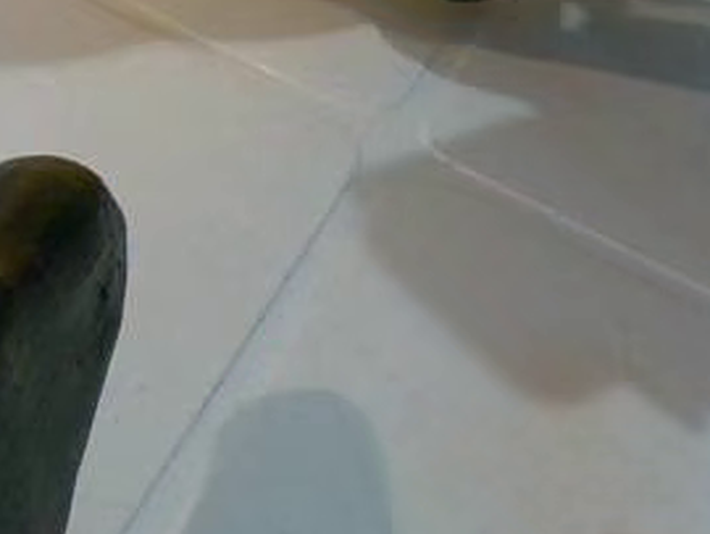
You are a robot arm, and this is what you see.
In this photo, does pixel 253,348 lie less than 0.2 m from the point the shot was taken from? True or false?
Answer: true
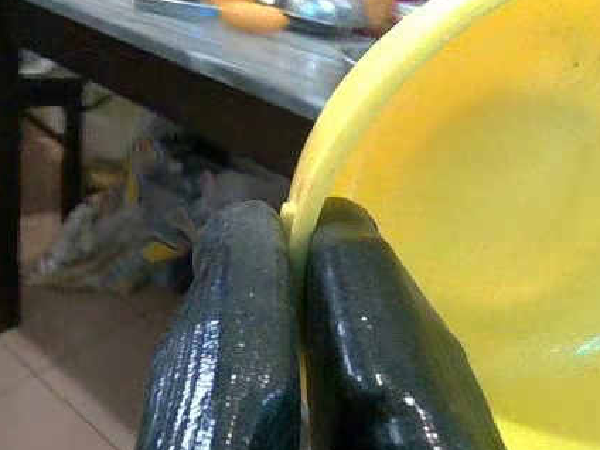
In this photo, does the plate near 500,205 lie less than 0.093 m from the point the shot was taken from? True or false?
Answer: false
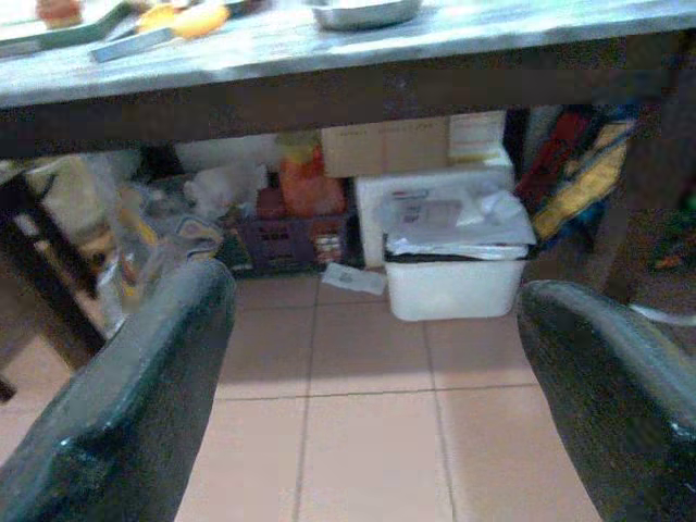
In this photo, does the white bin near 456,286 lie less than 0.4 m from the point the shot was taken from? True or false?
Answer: false
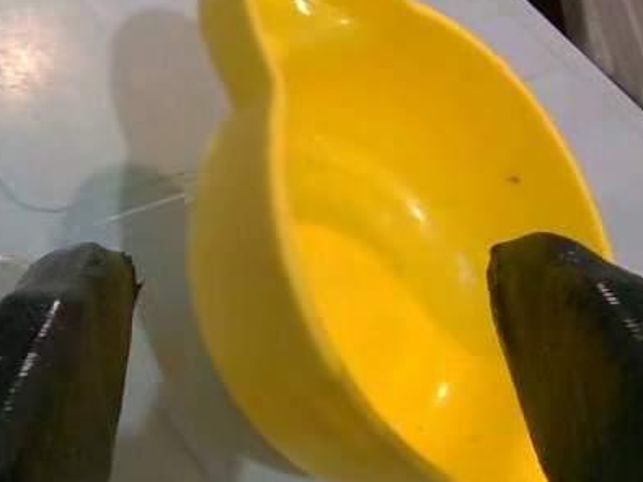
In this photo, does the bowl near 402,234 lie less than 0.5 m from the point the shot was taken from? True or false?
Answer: true
